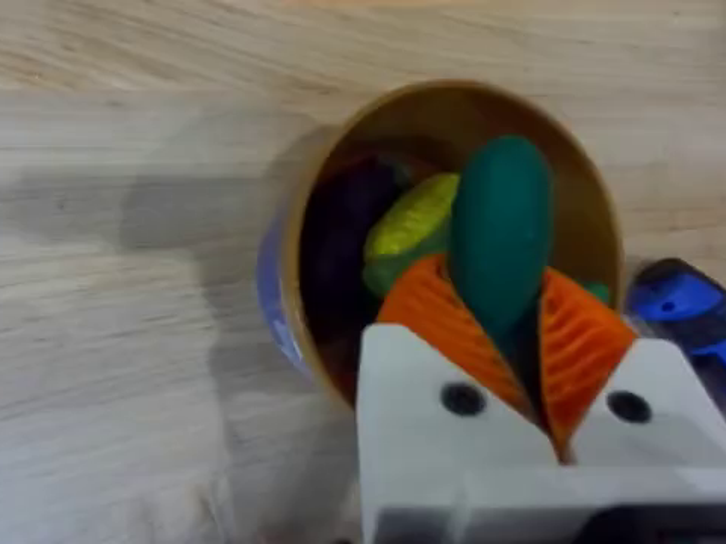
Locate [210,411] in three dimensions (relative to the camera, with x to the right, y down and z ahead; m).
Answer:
(-0.067, 0.062, 0.241)

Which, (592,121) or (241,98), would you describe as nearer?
(241,98)

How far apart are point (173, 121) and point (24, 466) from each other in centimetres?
15.4

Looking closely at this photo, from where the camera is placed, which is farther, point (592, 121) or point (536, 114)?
point (592, 121)

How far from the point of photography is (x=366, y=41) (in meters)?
0.284

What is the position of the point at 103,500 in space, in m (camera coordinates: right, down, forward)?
(-0.106, 0.094, 0.222)

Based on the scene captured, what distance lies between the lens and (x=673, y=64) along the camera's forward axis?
14.42 inches

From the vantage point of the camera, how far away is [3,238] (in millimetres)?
215

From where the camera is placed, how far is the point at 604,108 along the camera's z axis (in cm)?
34.2

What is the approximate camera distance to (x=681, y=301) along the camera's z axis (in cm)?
32.5

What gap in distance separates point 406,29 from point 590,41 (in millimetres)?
127

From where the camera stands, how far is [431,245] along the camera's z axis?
0.734ft

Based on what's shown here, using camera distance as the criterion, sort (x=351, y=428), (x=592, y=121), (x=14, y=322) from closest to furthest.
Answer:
(x=14, y=322), (x=351, y=428), (x=592, y=121)

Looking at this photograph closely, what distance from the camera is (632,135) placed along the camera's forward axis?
348 millimetres

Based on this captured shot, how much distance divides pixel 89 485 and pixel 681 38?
16.88 inches

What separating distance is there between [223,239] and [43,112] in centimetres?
8.9

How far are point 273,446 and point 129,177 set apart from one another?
0.135 metres

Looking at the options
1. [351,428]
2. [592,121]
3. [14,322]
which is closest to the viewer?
[14,322]

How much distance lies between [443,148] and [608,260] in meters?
0.091

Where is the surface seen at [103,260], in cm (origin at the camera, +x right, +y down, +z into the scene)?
(-10.9, -0.5, 22.8)

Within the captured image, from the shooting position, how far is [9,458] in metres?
0.210

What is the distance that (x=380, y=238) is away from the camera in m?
0.229
